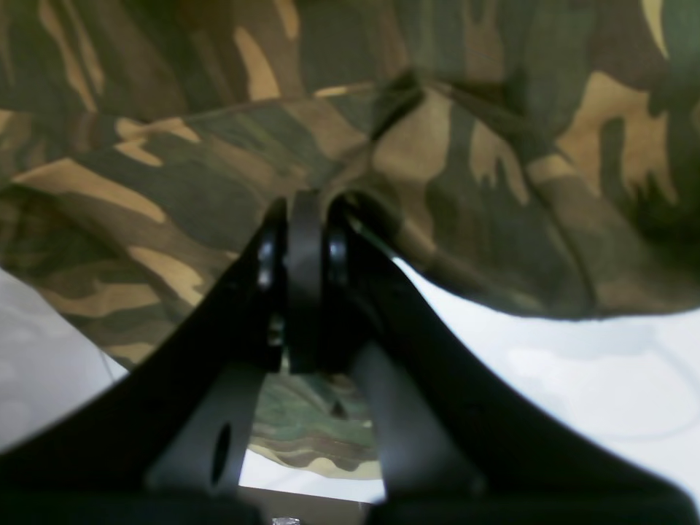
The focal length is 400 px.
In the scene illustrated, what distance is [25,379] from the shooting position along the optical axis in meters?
0.20

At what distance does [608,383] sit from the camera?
162 mm

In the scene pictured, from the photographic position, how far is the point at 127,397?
0.06 meters

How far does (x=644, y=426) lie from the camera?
0.17 meters

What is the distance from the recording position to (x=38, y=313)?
172 millimetres

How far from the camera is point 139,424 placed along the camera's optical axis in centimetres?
5.1

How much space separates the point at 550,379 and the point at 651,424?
4.7 centimetres

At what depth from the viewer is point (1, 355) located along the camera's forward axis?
0.19 metres

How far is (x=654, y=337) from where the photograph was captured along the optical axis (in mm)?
150

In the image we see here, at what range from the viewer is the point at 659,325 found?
148 mm

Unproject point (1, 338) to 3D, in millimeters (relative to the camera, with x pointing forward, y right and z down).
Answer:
(184, -175, 38)

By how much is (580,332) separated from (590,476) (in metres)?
0.12

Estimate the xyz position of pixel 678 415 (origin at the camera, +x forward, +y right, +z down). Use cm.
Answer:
(16.7, 12.7, 6.0)

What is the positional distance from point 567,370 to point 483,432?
12.7 centimetres

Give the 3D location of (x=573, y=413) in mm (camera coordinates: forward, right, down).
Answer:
(172, 90, 62)
